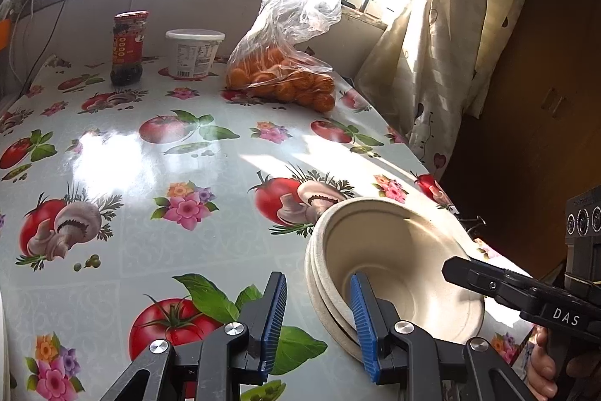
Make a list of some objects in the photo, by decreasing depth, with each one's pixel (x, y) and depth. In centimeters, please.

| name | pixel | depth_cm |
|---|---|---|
| white plastic tub | [192, 52] | 34.5 |
| beige paper bowl | [402, 255] | 19.6 |

